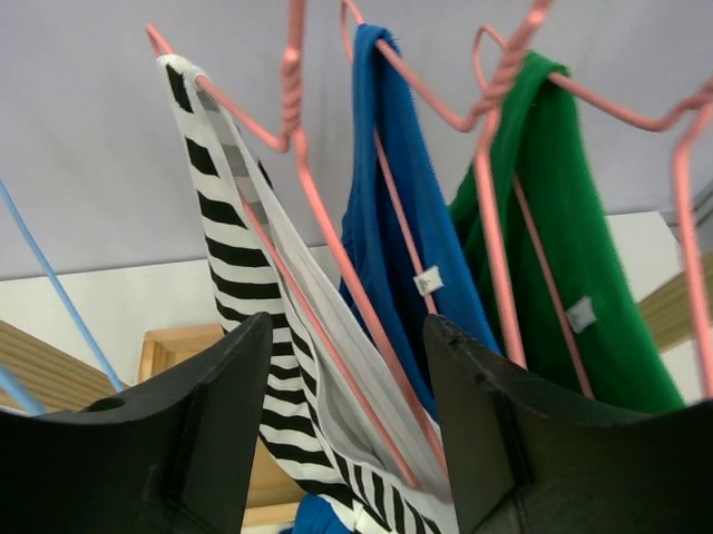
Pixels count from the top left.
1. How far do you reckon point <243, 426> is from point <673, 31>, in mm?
572
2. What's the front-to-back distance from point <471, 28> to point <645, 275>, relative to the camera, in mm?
245
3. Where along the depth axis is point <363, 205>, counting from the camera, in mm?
277
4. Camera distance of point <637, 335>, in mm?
175
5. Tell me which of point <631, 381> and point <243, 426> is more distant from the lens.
point <631, 381>
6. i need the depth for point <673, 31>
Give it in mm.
449
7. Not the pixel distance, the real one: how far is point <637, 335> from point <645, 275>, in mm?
589
